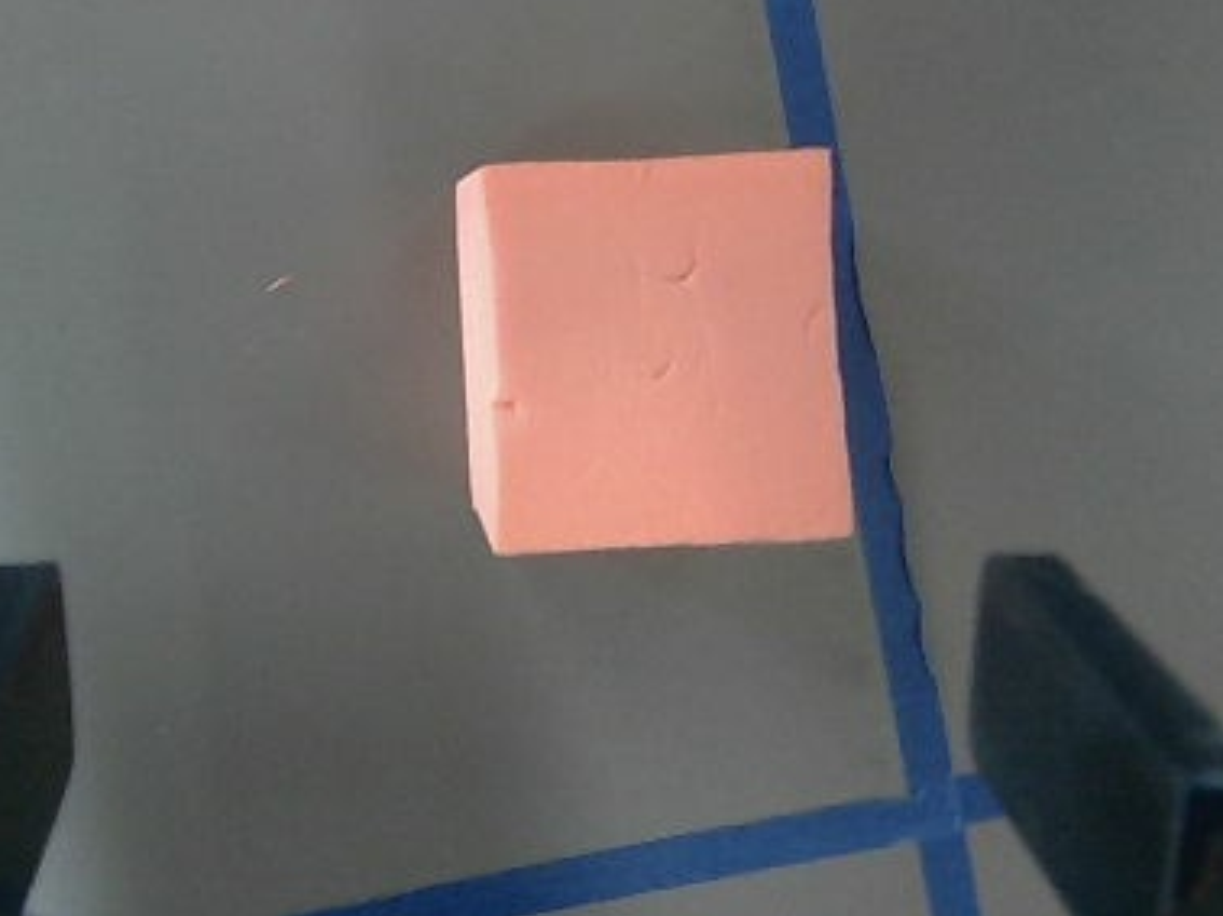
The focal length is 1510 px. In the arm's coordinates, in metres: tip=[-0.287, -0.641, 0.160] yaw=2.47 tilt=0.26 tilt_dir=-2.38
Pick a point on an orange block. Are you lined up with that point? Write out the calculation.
Orange block: at (651, 360)
Spot straight below the gripper: (468, 493)
Offset right in the picture ≈ 0.028 m
Offset up in the picture ≈ 0.024 m
Picture right, in the arm's axes = (cos(yaw), sin(yaw)) = (cos(2.47), sin(2.47)) = (-0.783, 0.622)
Picture up, in the arm's axes = (-sin(yaw), cos(yaw)) = (-0.622, -0.783)
Move = offset right × picture right + offset up × picture up = 0.028 × (-0.783, 0.622) + 0.024 × (-0.622, -0.783) = (-0.037, -0.001) m
Goal = tip + move = (-0.287, -0.641) + (-0.037, -0.001) = (-0.324, -0.642) m
Length of the move = √((-0.037)² + (-0.001)²) = 0.037 m
Lined up (within 0.02 m)? 0.037 ≥ 0.02, so no
